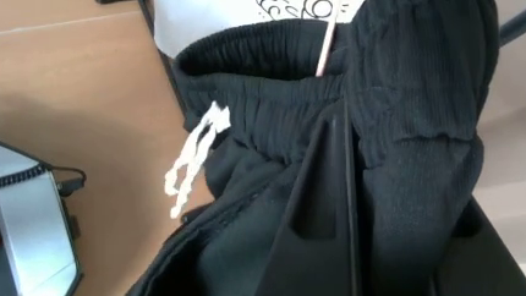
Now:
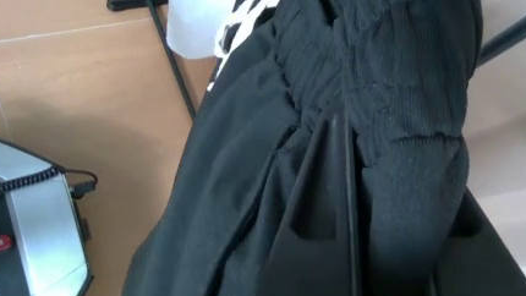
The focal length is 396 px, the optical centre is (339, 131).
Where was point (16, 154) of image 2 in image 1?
[2, 152]
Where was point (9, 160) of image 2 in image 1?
out of view
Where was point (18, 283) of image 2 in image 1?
[6, 282]
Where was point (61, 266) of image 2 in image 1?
[50, 264]
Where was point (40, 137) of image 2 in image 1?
[28, 133]
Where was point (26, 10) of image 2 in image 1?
[11, 3]
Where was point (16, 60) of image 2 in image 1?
[1, 54]
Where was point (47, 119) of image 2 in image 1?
[34, 114]
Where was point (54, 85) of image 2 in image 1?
[41, 79]
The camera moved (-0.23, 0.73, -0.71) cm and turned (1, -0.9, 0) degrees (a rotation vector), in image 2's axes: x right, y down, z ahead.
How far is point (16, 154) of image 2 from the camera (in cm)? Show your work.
Same point in image 1: (2, 152)
Lens distortion: too large to triangulate
Estimated depth ≈ 83.2 cm
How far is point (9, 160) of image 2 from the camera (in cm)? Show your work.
Same point in image 1: out of view, so can't triangulate
Estimated depth ≈ 82.2 cm
